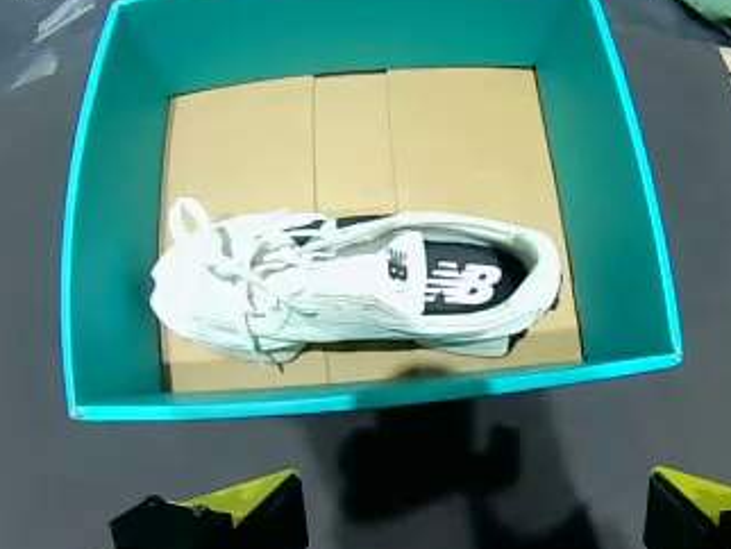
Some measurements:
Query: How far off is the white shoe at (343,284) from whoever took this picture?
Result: 11.4in
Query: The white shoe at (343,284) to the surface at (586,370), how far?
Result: 5.9in
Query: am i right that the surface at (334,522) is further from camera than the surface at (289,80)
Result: no
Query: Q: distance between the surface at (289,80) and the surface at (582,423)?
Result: 15.9in
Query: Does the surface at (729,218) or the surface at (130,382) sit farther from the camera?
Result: the surface at (729,218)
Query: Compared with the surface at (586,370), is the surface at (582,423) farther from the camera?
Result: yes
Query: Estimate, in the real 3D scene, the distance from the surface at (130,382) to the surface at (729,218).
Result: 22.6in
